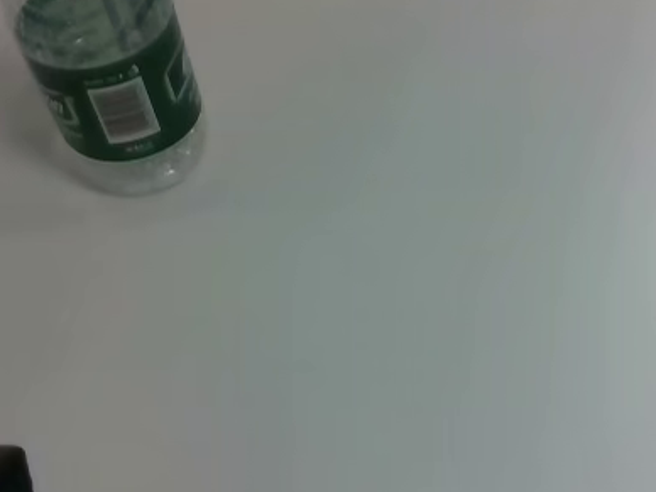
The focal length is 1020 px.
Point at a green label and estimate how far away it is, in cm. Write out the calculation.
Location: (98, 31)
Edges: (42, 87), (183, 40)
Apparent span = √((183 − 42)² + (87 − 40)²) = 149 px
True span ≈ 5.6 cm
Depth = focal length × true span / apparent span = 1020 × 5.6 / 149 = 38.3 cm
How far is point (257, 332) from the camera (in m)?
0.398
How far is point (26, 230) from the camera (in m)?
0.429
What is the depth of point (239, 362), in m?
0.390
